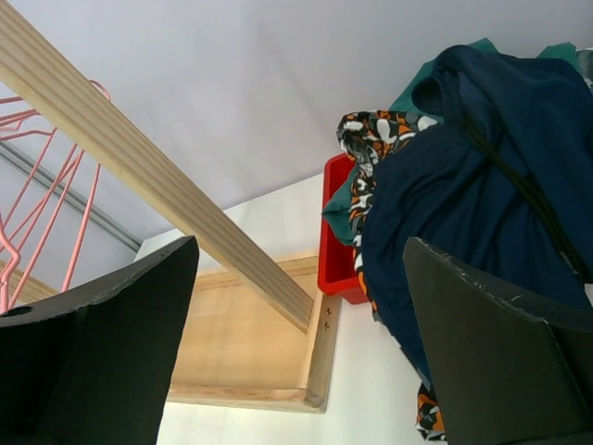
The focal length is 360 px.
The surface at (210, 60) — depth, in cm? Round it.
63 centimetres
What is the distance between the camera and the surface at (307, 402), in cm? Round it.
45 centimetres
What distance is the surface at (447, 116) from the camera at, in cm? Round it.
48 centimetres
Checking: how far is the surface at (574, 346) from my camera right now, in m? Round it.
0.06 metres
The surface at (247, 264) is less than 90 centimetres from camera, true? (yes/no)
yes
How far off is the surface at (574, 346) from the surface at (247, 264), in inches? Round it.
15 inches
